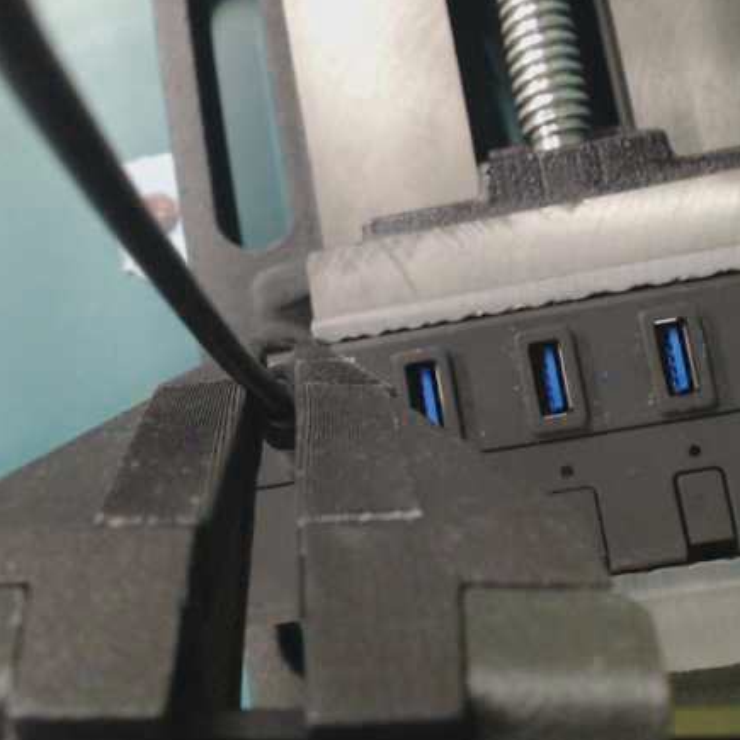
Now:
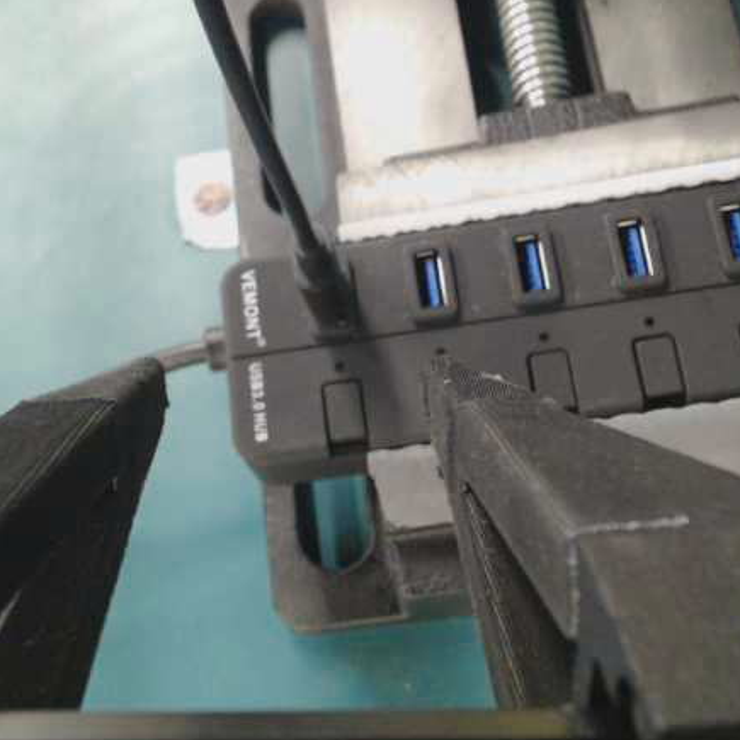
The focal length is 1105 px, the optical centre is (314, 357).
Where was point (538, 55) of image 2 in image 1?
[551, 76]
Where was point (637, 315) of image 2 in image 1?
[679, 443]
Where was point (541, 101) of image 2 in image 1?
[556, 139]
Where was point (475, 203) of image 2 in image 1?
[478, 292]
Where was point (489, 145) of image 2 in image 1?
[492, 207]
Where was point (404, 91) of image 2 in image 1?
[382, 104]
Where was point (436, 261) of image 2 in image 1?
[433, 371]
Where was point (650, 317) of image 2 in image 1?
[696, 445]
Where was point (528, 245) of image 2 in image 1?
[545, 352]
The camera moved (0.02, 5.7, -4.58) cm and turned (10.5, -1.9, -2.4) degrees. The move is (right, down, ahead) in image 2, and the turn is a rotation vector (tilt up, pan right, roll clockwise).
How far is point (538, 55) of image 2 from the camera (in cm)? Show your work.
Match in image 1: (551, 76)
Lens distortion: small
Corrected for the turn = (551, 76) rotated by (-10.5, 1.9, 2.4) degrees = (590, 293)
Disparity in y = 293 - 55 = 238 px
Pixels from centre = 293 - 357 = -64 px
Depth = (focal length * move down - pixels from centre * move ahead) / disparity = (1105 * 5.7 - (-64) * (-4.58)) / 238 = (6298.5 - 293.12) / 238 = 6005.38 / 238 = 25.2 cm
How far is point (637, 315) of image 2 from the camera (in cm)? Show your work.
Match in image 1: (679, 443)
Lens distortion: small
Corrected for the turn = (679, 443) rotated by (-10.5, 1.9, 2.4) degrees = (725, 671)
Disparity in y = 671 - 315 = 356 px
Pixels from centre = 671 - 357 = 314 px
Depth = (focal length * move down - pixels from centre * move ahead) / disparity = (1105 * 5.7 - 314 * (-4.58)) / 356 = (6298.5 - (-1438.12)) / 356 = 7736.62 / 356 = 21.7 cm
